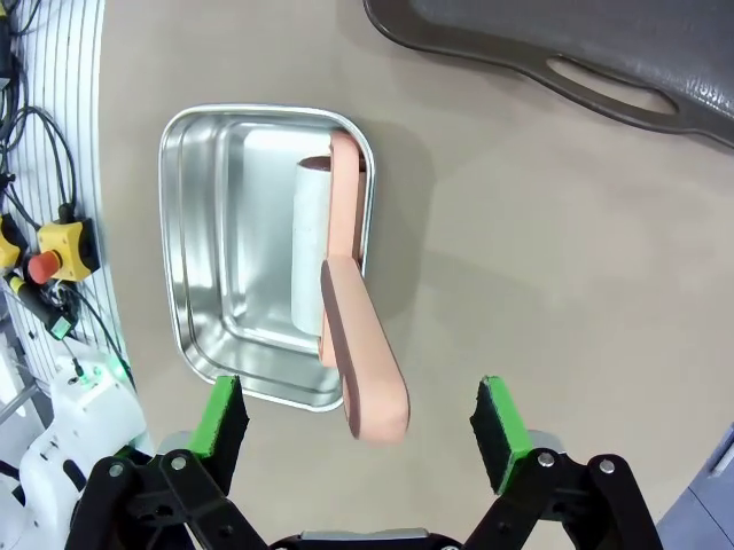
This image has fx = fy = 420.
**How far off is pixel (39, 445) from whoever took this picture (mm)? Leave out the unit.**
446

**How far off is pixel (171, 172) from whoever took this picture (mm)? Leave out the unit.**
219

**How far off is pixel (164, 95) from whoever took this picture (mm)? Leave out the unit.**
253

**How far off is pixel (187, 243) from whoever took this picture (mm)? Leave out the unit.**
253

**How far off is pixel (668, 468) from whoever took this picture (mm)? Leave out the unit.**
291

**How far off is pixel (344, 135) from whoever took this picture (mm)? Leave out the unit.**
195

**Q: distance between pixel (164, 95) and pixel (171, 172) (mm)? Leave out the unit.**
83

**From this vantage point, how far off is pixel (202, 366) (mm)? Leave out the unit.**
274

